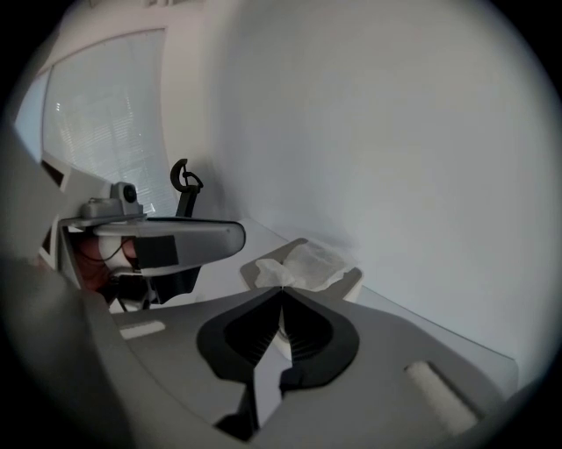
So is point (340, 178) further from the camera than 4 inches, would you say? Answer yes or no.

Yes

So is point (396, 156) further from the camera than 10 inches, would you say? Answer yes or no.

No

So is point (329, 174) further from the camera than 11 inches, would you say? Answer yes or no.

No

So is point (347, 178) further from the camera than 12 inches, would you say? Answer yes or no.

No

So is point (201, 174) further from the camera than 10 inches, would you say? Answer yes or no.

Yes

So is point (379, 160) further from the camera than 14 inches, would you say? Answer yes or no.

No

